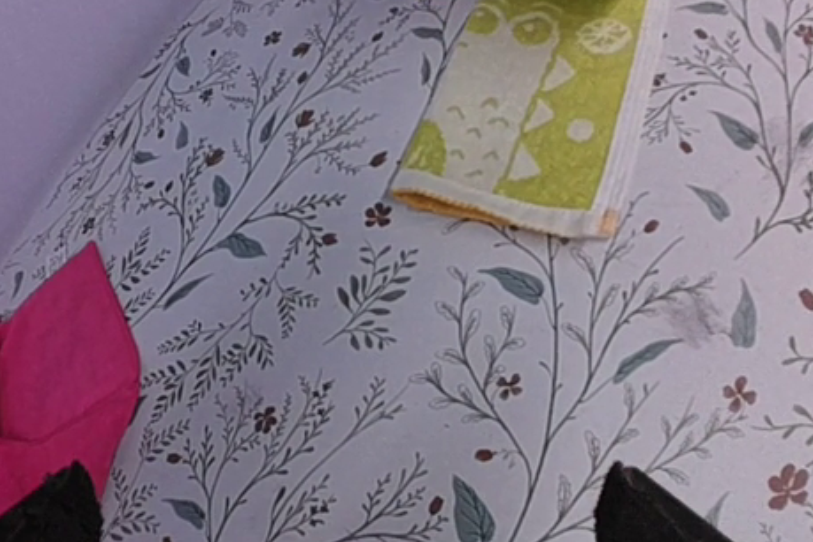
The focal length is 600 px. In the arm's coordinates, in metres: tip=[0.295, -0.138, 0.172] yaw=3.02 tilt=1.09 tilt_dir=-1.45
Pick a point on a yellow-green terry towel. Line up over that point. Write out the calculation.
Yellow-green terry towel: at (525, 140)
Where the gripper would land: (515, 534)
Error right in the picture ≈ 0.031 m
Error up in the picture ≈ 0.192 m
Picture right, in the arm's axes = (cos(yaw), sin(yaw)) = (cos(3.02), sin(3.02)) = (-0.993, 0.121)
Picture up, in the arm's axes = (-sin(yaw), cos(yaw)) = (-0.121, -0.993)
Move = error right · picture right + error up · picture up = 0.031 · (-0.993, 0.121) + 0.192 · (-0.121, -0.993) = (-0.054, -0.187) m
Goal = tip + move = (0.295, -0.138) + (-0.054, -0.187) = (0.241, -0.325) m
Length of the move = √((-0.054)² + (-0.187)²) = 0.195 m
Lined up already (within 0.02 m)? 0.195 ≥ 0.02, so no
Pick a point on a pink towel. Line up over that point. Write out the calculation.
Pink towel: at (38, 397)
Where the gripper would land: (515, 534)
Error right in the picture ≈ -0.319 m
Error up in the picture ≈ 0.087 m
Picture right, in the arm's axes = (cos(yaw), sin(yaw)) = (cos(3.02), sin(3.02)) = (-0.993, 0.121)
Picture up, in the arm's axes = (-sin(yaw), cos(yaw)) = (-0.121, -0.993)
Move = error right · picture right + error up · picture up = -0.319 · (-0.993, 0.121) + 0.087 · (-0.121, -0.993) = (0.306, -0.125) m
Goal = tip + move = (0.295, -0.138) + (0.306, -0.125) = (0.601, -0.263) m
Length of the move = √(0.306² + (-0.125)²) = 0.331 m
Lined up already (within 0.02 m)? 0.331 ≥ 0.02, so no
